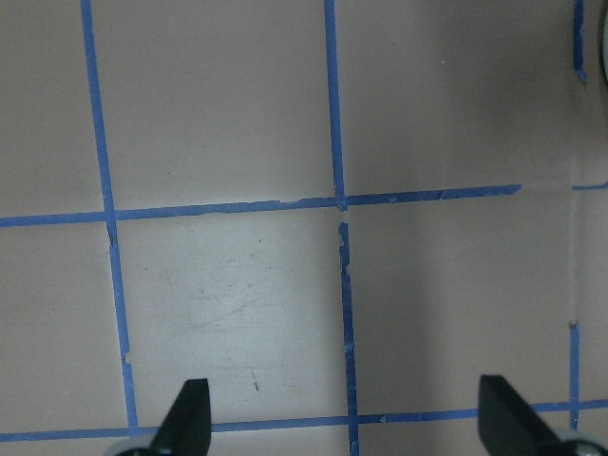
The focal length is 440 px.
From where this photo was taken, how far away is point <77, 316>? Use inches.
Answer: 18.3 inches
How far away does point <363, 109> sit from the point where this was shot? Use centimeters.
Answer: 43.8 centimeters
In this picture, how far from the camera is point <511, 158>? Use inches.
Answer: 17.4 inches
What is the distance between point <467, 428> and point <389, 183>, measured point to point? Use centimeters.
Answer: 27.9 centimeters
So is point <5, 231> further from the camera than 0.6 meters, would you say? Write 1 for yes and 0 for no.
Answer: 0
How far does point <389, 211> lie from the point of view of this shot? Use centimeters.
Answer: 45.0 centimeters
